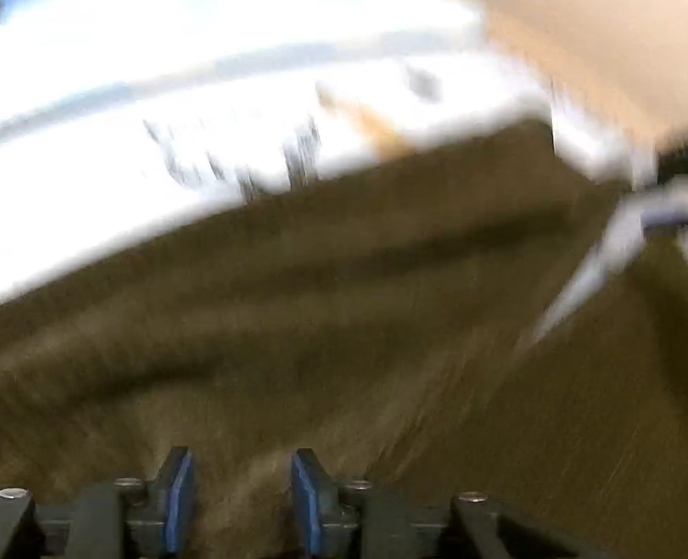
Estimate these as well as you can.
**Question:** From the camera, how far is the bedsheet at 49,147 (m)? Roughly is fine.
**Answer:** Maybe 0.36 m.

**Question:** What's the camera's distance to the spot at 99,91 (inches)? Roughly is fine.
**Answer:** Estimated at 17 in.

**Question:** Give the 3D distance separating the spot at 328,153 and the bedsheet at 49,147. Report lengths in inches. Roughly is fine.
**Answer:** My estimate is 9 in.

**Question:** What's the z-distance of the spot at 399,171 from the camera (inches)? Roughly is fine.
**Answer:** Around 16 in.

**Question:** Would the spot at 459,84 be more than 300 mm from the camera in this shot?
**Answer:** Yep

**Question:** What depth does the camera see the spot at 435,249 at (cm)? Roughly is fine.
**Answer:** The spot at 435,249 sits about 35 cm away.

